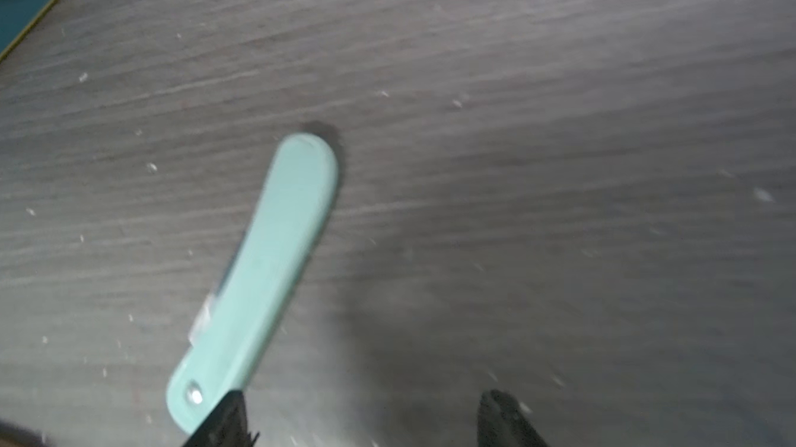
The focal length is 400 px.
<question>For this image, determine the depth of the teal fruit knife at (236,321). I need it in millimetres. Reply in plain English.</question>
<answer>The camera depth at the teal fruit knife is 128 mm.</answer>
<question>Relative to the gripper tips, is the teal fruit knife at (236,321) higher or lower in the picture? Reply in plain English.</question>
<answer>In the picture, the teal fruit knife at (236,321) appears higher than the gripper tips.</answer>
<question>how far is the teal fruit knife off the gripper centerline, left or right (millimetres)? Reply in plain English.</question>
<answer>The lateral shift required before the jaws line up with the teal fruit knife is 45 mm to the left.</answer>
